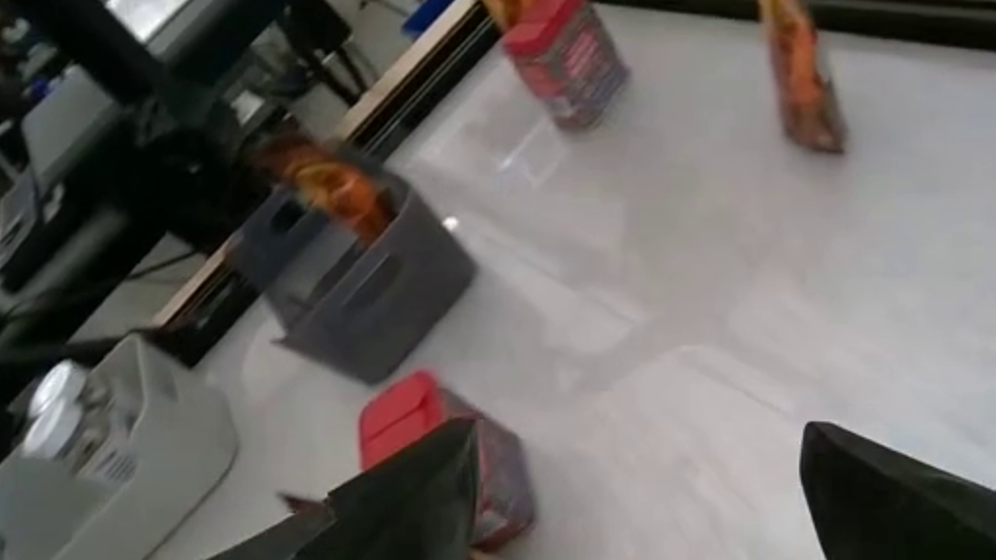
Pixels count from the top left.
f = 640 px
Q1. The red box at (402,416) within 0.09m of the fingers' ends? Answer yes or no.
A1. No.

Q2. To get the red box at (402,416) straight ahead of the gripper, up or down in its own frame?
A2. Down.

